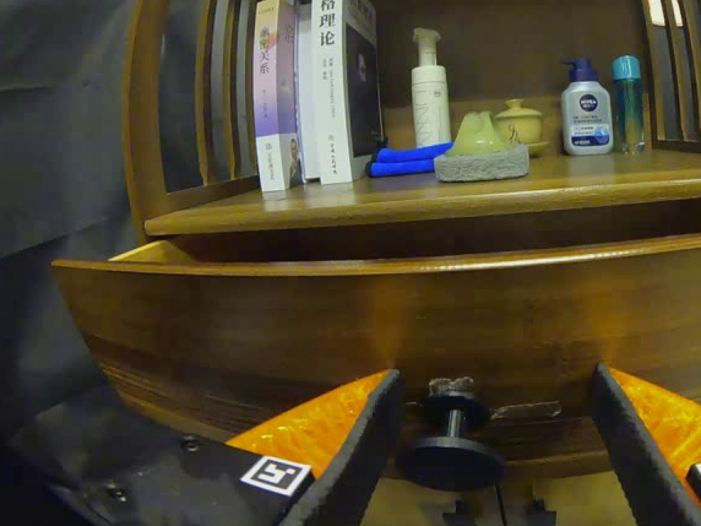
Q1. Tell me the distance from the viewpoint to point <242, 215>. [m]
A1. 0.282

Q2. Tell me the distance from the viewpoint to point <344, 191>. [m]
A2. 0.322

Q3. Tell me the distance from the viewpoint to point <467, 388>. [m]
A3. 0.140

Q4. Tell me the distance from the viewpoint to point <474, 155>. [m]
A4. 0.275

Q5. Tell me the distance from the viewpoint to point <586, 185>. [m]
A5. 0.202

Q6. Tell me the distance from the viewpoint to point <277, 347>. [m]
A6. 0.164

